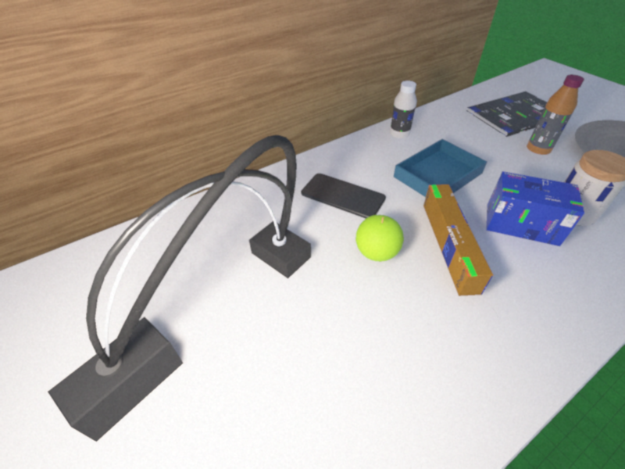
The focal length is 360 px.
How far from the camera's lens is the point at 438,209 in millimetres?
592

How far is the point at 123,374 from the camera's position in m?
0.40

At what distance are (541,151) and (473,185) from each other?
0.20 meters

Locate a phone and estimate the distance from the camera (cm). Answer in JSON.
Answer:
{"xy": [344, 195], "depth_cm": 67.7}

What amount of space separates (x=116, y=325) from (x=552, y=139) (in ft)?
2.85

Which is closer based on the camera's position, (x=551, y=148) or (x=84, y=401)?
(x=84, y=401)

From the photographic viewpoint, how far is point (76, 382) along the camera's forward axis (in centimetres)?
39.1

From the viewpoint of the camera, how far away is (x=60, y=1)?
1.932ft

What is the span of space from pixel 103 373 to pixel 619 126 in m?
1.10

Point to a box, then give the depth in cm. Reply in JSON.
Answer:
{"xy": [456, 241], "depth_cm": 53.9}

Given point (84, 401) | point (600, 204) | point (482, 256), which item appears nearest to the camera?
point (84, 401)

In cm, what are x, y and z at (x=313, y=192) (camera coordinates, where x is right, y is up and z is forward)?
(0.2, 7.9, 68.5)

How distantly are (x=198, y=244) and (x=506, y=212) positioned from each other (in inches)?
20.08

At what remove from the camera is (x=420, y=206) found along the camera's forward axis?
0.67 meters

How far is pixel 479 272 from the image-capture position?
499 millimetres

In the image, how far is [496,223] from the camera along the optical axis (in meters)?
0.60

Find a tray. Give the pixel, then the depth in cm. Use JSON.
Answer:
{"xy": [439, 167], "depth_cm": 74.1}

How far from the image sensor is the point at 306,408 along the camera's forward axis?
428mm

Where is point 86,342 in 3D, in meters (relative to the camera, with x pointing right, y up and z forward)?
(-0.307, -0.147, 0.490)

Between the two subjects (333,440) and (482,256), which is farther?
(482,256)
